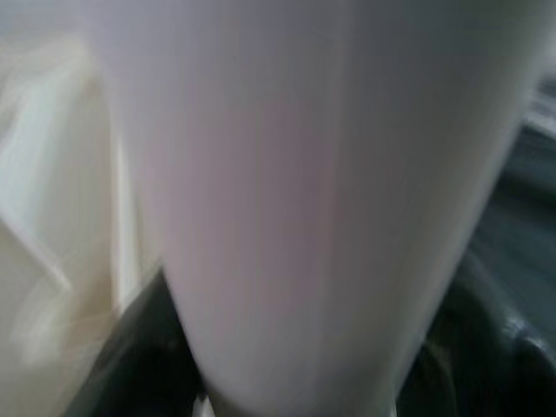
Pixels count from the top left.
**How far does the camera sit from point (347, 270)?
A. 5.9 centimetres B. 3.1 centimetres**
A

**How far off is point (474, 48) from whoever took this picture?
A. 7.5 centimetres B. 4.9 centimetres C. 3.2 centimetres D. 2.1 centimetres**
A

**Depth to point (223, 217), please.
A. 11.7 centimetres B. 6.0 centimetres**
B

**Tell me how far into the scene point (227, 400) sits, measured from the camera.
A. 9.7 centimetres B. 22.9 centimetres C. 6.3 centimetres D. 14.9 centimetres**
C

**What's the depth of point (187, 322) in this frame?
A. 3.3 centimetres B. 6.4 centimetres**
B

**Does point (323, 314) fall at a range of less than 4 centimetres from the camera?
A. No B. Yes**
A

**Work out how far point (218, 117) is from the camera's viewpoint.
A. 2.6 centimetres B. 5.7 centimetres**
B

